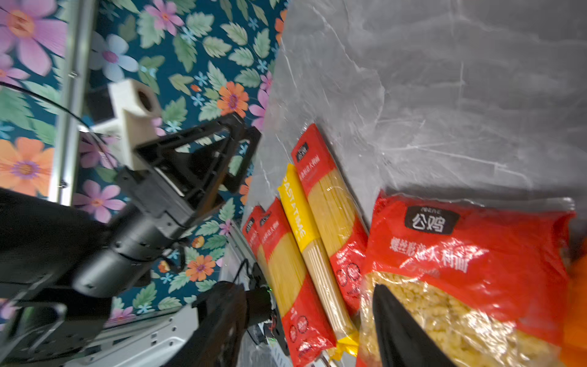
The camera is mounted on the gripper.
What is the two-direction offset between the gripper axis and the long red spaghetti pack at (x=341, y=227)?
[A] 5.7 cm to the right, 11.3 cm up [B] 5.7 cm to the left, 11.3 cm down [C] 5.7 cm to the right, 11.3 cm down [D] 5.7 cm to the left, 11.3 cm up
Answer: C
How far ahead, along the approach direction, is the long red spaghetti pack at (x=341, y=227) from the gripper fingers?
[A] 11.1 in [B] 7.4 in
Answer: B
